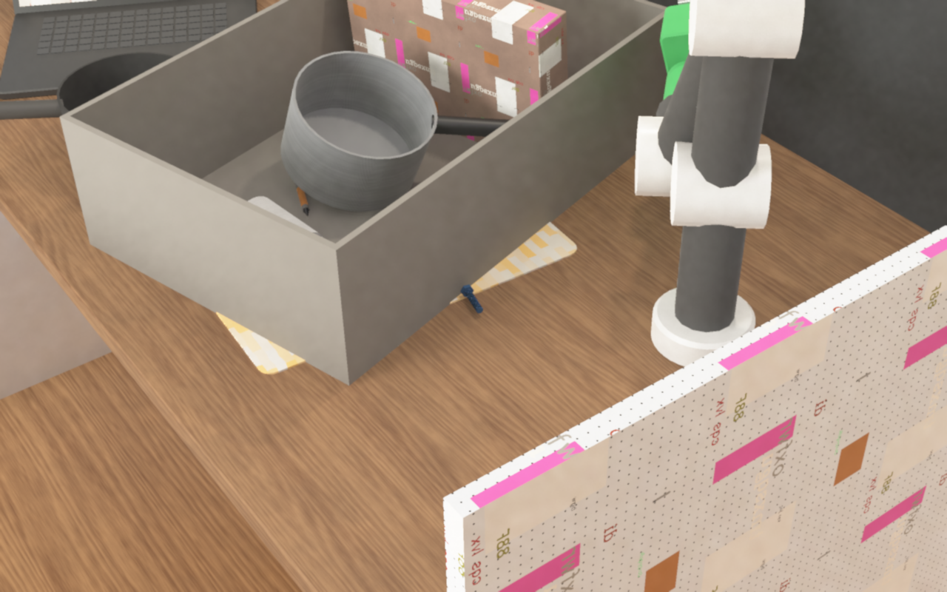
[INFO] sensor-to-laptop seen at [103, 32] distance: 1.93 metres
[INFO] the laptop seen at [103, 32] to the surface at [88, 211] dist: 0.51 metres
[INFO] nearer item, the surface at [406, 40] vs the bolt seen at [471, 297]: The bolt seen at [471, 297]
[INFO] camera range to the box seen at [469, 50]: 1.62 metres
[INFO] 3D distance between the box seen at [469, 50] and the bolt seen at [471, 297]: 0.34 metres
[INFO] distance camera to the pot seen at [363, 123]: 1.67 metres
